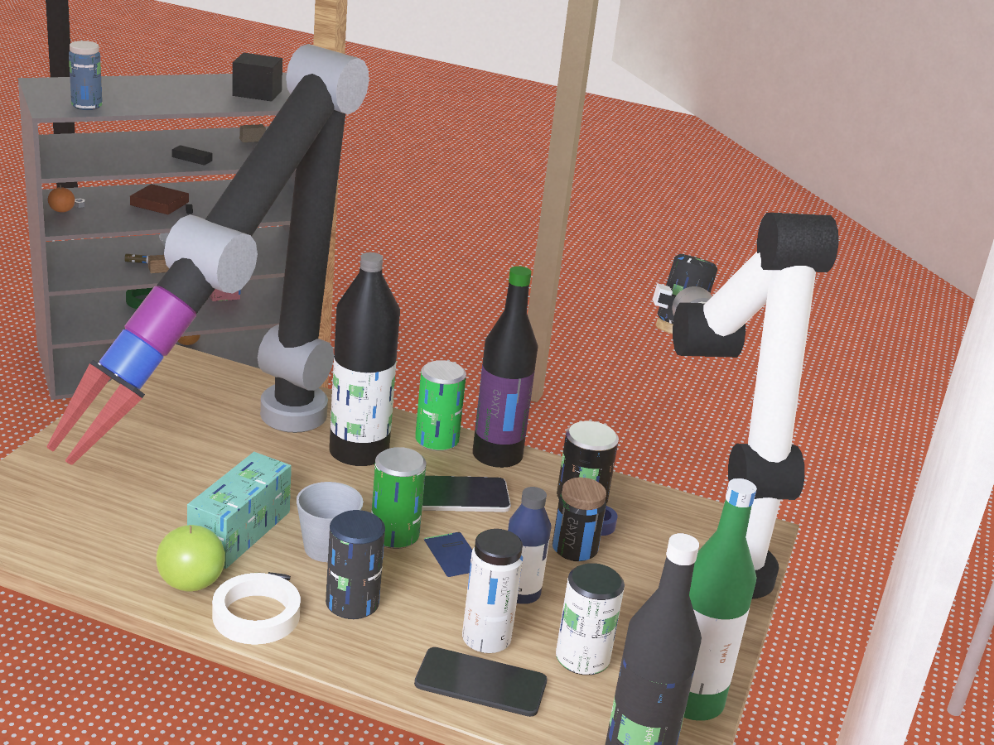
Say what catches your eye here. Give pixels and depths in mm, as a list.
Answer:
- bottle [507,379]: 1883 mm

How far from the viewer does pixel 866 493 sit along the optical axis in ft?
11.152

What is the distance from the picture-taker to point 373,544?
157.7cm

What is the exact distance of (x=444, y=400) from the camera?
1.929 metres

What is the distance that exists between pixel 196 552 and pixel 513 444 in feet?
1.727

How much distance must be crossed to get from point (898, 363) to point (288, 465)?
2.744 meters

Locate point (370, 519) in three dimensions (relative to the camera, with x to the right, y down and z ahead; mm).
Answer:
(-152, 177, 1604)

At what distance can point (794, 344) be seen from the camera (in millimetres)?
1624

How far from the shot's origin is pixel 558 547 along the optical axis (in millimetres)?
1773

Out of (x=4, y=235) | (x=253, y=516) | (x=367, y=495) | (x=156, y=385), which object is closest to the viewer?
(x=253, y=516)

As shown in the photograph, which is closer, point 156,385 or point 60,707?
point 156,385

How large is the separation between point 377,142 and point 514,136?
1.972 feet

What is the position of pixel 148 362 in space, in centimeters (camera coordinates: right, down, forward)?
(-41.5, -1.1, 159.1)

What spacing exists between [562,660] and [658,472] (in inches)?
72.10

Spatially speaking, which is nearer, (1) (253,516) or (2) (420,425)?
(1) (253,516)

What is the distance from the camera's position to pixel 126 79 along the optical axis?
10.918ft

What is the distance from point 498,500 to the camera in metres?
1.867

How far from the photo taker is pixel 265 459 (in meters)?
1.770
